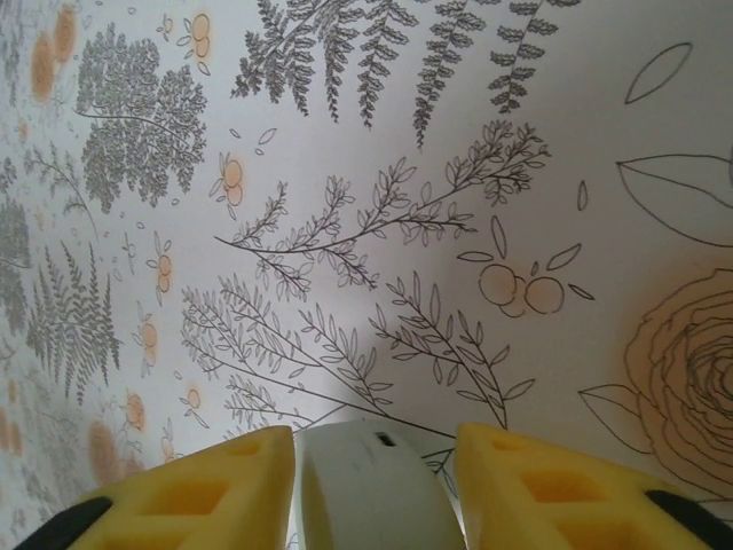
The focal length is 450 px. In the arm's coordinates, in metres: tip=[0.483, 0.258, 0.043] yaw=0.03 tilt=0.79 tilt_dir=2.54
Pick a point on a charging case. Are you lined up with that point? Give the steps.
Charging case: pixel (368, 495)
Where the gripper would land if lowered straight down: (380, 442)
Error right in the picture: about 0.004 m
Error up in the picture: about -0.007 m
Picture right, in the arm's axes = (cos(yaw), sin(yaw)) = (cos(0.03), sin(0.03)) = (1.000, 0.030)
Picture up, in the arm's axes = (-sin(yaw), cos(yaw)) = (-0.030, 1.000)
Move = error right * picture right + error up * picture up = 0.004 * (1.000, 0.030) + (-0.007) * (-0.030, 1.000) = (0.004, -0.007) m
Target = tip + move = (0.483, 0.258) + (0.004, -0.007) = (0.487, 0.251) m
Length of the move = sqrt(0.004^2 + (-0.007)^2) = 0.008 m
Lined up (within 0.02 m)? 0.008 < 0.02, so yes
